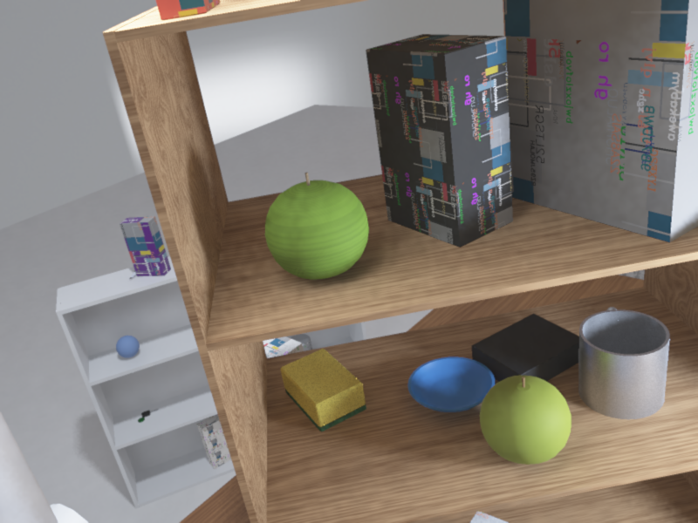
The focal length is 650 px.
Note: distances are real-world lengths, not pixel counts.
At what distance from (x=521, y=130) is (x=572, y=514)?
0.506 meters

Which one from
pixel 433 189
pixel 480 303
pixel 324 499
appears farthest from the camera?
pixel 480 303

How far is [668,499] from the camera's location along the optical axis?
0.809 metres

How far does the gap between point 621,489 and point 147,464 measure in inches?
69.07

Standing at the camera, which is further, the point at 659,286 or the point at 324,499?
the point at 659,286

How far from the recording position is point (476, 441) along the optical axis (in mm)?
645

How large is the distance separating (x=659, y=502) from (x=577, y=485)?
0.310 metres

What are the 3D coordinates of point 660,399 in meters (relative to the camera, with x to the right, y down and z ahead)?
(0.308, 0.137, 0.641)

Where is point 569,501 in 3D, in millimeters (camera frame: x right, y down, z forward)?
(282, 308, 829)

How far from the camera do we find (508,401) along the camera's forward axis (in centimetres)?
58.3

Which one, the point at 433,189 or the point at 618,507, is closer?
the point at 433,189

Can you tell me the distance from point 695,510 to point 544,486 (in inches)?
13.33

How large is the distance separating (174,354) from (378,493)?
4.664ft

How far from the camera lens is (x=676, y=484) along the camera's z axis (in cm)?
82.8

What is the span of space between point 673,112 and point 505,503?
35.1 centimetres

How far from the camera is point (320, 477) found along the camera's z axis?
0.633m

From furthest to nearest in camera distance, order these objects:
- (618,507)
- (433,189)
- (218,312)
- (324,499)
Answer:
(618,507) → (324,499) → (433,189) → (218,312)

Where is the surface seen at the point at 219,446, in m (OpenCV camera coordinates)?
(-0.427, 0.611, 2.135)

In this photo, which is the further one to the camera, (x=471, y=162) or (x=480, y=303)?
(x=480, y=303)

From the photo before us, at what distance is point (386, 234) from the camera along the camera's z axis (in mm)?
592

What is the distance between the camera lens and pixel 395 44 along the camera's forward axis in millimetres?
551

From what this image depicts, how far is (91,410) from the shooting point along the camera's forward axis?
2565 millimetres

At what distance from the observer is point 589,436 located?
0.629 metres
